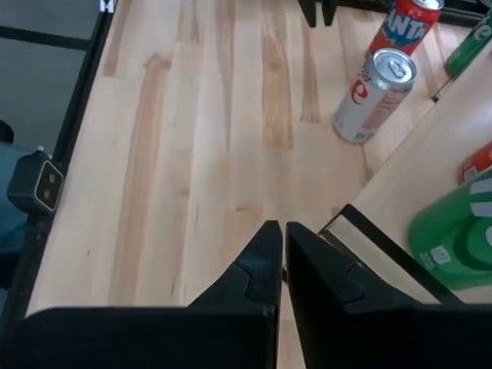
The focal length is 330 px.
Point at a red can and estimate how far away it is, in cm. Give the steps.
Pixel: (414, 15)
Opposite edges: (386, 16), (421, 40)
Apparent size = √((421 − 386)² + (40 − 16)²) = 42 px
Actual size ≈ 6.2 cm
Distance from the camera = focal length × actual size ÷ apparent size = 330 × 6.2 ÷ 42 = 48.7 cm
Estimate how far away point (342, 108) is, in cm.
44.9
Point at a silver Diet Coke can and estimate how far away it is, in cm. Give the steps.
Pixel: (381, 86)
Opposite edges: (340, 134), (405, 54)
Apparent size = √((405 − 340)² + (134 − 54)²) = 103 px
Actual size ≈ 12.6 cm
Distance from the camera = focal length × actual size ÷ apparent size = 330 × 12.6 ÷ 103 = 40.4 cm
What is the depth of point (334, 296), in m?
0.06
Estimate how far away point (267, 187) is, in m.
0.42
